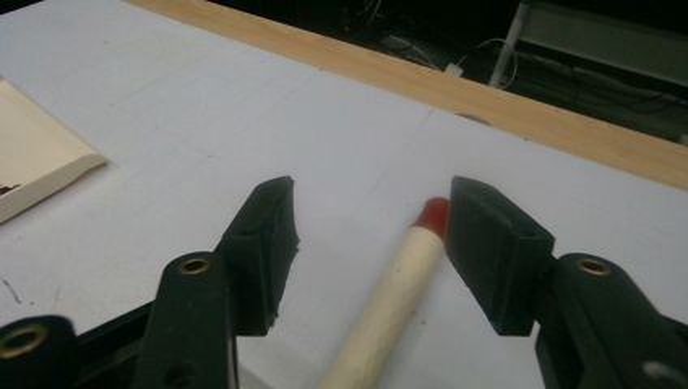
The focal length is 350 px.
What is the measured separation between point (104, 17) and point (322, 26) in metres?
1.209

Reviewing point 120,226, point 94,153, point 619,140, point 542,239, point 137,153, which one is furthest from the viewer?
point 619,140

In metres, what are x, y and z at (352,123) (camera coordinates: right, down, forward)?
(0.008, -0.058, 0.294)

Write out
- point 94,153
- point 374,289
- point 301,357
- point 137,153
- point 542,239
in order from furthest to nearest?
point 137,153 > point 94,153 > point 374,289 > point 301,357 > point 542,239

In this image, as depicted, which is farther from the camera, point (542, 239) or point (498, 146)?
point (498, 146)

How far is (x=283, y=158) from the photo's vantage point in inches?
10.45

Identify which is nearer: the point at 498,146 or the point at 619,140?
the point at 498,146

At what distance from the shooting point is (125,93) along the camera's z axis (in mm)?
318

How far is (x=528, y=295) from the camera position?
0.246 feet

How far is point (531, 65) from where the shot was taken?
5.593 feet

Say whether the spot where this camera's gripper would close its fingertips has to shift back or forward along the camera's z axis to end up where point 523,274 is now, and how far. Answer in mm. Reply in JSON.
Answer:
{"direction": "back", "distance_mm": 39}

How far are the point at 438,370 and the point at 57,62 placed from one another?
435 mm

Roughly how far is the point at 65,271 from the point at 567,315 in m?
0.241

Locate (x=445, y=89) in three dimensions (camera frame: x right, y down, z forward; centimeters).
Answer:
(10.5, -10.8, 36.4)

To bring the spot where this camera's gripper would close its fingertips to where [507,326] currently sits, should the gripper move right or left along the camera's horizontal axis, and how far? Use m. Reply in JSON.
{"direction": "right", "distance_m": 0.027}

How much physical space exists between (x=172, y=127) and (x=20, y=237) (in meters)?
0.124

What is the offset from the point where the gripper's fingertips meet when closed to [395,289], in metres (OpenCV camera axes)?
(0.017, 0.040, 0.062)

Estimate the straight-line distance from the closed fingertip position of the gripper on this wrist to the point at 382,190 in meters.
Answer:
0.135

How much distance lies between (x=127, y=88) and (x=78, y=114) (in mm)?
47

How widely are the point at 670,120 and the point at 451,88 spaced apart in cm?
166.4

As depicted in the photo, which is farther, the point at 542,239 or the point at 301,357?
the point at 301,357

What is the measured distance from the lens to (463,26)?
61.35 inches

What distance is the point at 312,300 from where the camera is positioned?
191mm

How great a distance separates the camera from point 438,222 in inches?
7.79

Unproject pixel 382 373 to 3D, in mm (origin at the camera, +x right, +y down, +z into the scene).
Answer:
(18, 85, 166)

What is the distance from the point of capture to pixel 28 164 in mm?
255

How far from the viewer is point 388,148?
0.903ft
